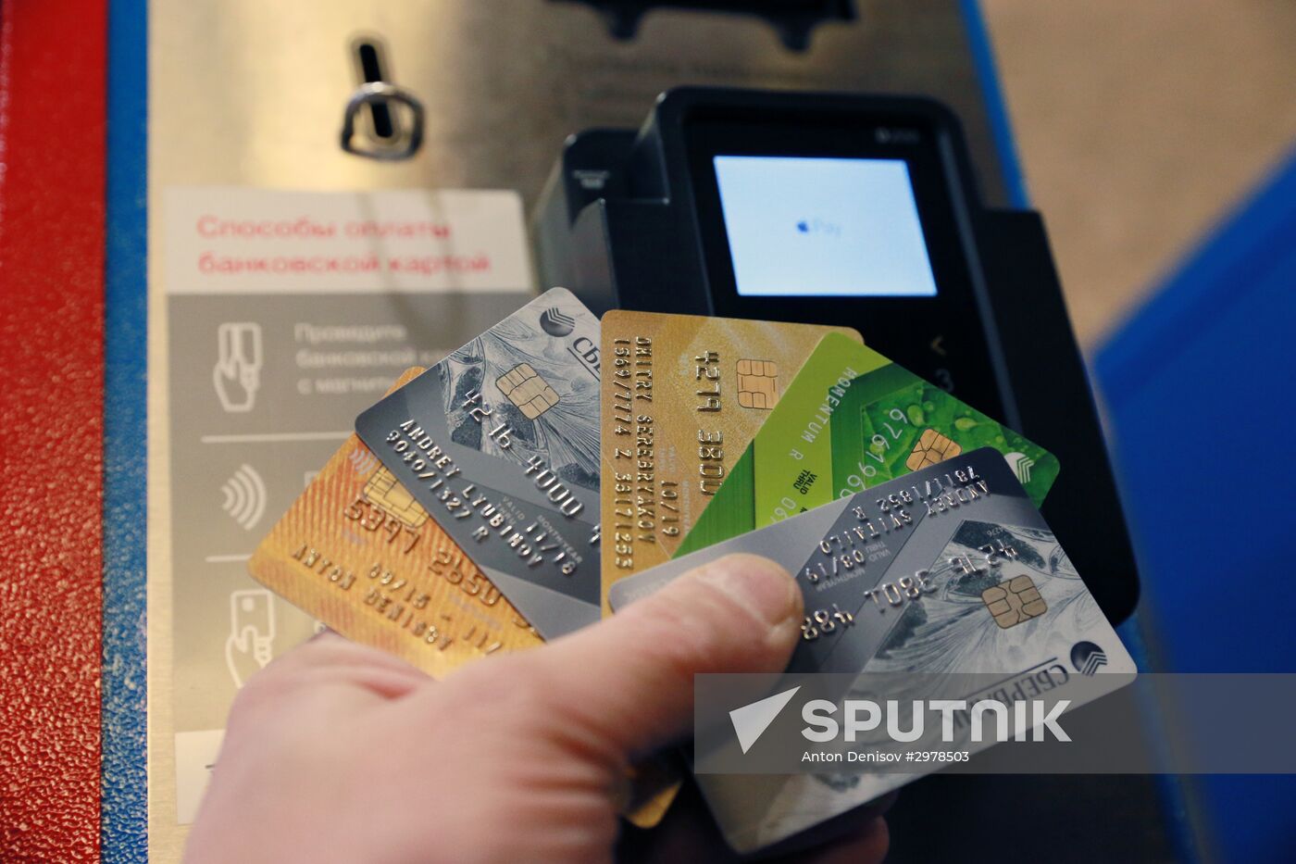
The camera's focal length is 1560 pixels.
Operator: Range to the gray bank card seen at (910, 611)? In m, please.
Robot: 0.314 m or so.
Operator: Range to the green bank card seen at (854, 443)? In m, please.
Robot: 0.337 m or so.
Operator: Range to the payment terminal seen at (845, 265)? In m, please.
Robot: 0.384 m or so.
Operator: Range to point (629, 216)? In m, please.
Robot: 0.366 m or so.
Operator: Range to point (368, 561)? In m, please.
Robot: 0.318 m or so.
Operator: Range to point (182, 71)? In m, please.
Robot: 0.436 m or so.
